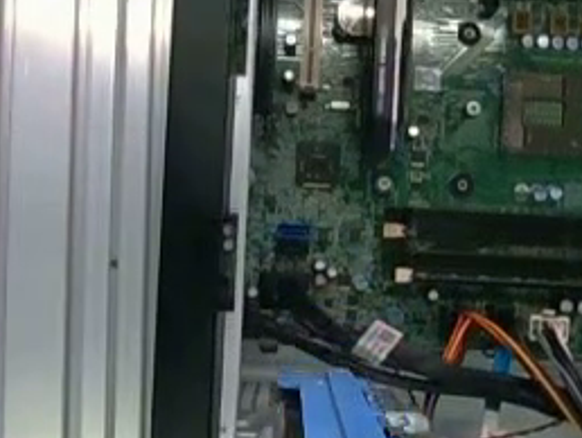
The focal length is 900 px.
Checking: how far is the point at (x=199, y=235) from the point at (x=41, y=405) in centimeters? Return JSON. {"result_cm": 21.6}
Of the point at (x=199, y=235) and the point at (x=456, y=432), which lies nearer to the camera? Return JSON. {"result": "point at (x=199, y=235)"}
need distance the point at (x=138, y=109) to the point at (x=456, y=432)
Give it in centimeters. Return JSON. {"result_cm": 22.3}
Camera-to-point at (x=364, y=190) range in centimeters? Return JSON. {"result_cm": 43.9}
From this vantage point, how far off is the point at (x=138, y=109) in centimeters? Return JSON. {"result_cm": 46.1}
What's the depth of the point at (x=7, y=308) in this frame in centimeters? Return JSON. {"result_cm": 45.5}
